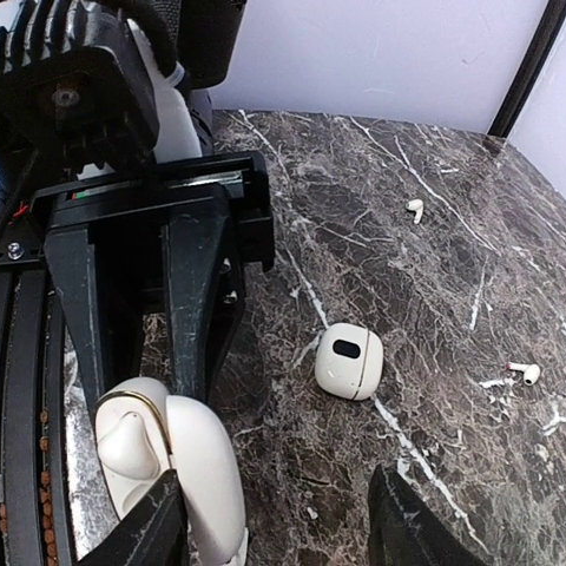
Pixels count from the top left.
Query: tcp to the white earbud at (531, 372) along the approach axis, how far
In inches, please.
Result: Estimated 6.6 inches.
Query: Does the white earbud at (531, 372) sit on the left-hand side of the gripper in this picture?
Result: No
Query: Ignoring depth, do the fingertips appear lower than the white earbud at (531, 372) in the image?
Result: Yes.
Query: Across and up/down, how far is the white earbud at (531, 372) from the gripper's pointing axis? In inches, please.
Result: Move the gripper 8.4 inches right and 4.1 inches down.
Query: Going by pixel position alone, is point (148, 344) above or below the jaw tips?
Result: Point (148, 344) appears above the jaw tips in the frame.
